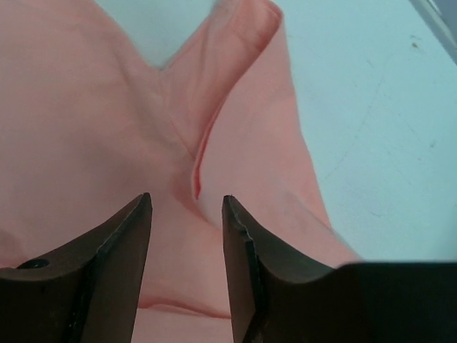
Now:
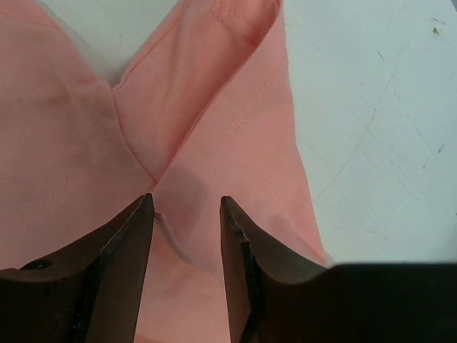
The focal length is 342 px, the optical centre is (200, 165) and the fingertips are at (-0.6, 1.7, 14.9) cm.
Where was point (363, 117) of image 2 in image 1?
[359, 112]
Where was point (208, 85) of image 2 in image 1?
[227, 80]
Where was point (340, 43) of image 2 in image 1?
[333, 52]
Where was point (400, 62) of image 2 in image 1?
[387, 69]
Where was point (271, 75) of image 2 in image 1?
[277, 74]
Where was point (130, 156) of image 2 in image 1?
[171, 129]
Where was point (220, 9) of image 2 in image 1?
[235, 24]
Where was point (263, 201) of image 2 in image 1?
[277, 178]
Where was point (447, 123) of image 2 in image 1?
[435, 122]
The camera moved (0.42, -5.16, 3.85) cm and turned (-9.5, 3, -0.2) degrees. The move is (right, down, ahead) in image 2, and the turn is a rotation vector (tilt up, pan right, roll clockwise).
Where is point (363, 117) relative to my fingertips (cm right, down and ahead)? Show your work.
In image 1: (359, 112)
Lens distortion: small
Corrected for the turn = (359, 112) rotated by (9.5, -3, 0.2) degrees = (344, 54)
Parallax in y = 54 - 117 = -63 px
Pixels from centre = 54 - 165 = -111 px
Depth = (focal length * move down - pixels from centre * move ahead) / parallax = (342 * (-5.16) - (-111) * 3.85) / (-63) = (-1764.72 - (-427.35)) / (-63) = -1337.37 / (-63) = 21.2 cm
Right of the camera = (x - centre x) * depth / focal length = (363 - 200) * 21.2 / 342 = 10.1 cm
Down from the camera = (y - centre y) * depth / focal length = (117 - 165) * 21.2 / 342 = -3.0 cm
Offset = (right, down, depth) - fingertips = (10.1, -3.0, 21.2) - (-0.6, 1.7, 14.9) = (10.7, -4.7, 6.3) cm
Between the fingers? no
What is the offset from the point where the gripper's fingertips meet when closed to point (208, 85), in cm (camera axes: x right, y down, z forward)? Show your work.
In image 1: (227, 80)
Lens distortion: small
Corrected for the turn = (227, 80) rotated by (9.5, -3, 0.2) degrees = (210, 17)
Parallax in y = 17 - 85 = -68 px
Pixels from centre = 17 - 165 = -148 px
Depth = (focal length * move down - pixels from centre * move ahead) / parallax = (342 * (-5.16) - (-148) * 3.85) / (-68) = (-1764.72 - (-569.8)) / (-68) = -1194.92 / (-68) = 17.6 cm
Right of the camera = (x - centre x) * depth / focal length = (208 - 200) * 17.6 / 342 = 0.4 cm
Down from the camera = (y - centre y) * depth / focal length = (85 - 165) * 17.6 / 342 = -4.1 cm
Offset = (right, down, depth) - fingertips = (0.4, -4.1, 17.6) - (-0.6, 1.7, 14.9) = (1.0, -5.8, 2.7) cm
Between the fingers? no
